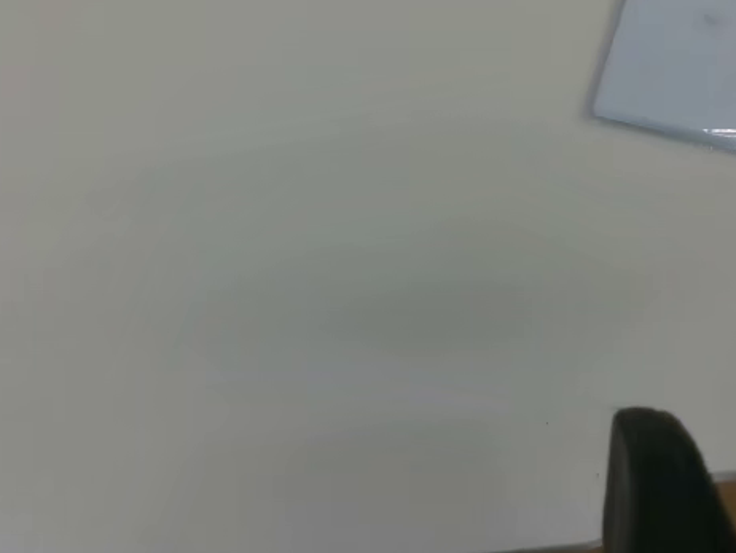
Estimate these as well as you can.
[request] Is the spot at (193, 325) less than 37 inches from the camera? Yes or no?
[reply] Yes.
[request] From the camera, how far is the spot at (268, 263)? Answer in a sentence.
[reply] The spot at (268, 263) appears at a camera distance of 521 millimetres.
